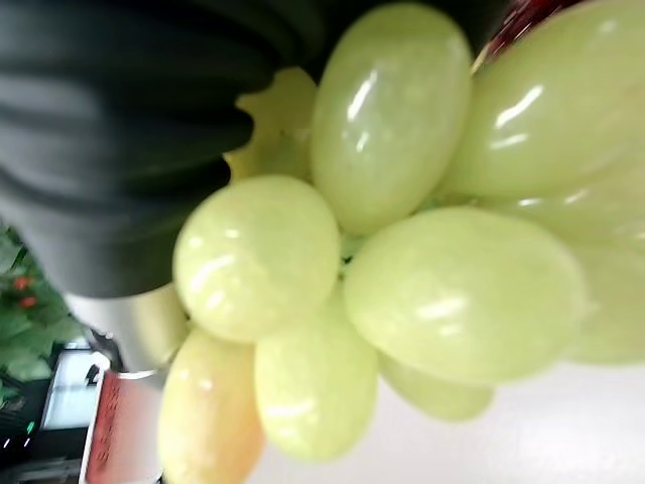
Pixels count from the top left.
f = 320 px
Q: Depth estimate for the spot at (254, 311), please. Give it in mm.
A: The spot at (254, 311) sits about 58 millimetres away.
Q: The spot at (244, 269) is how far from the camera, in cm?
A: Around 5.6 centimetres.
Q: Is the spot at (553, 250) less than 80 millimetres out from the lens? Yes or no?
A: yes
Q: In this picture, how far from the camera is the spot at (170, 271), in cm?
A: About 7.4 centimetres.
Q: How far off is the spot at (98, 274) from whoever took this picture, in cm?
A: The camera is 7.0 centimetres from the spot at (98, 274).
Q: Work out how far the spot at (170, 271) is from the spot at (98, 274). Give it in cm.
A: ~1.4 centimetres
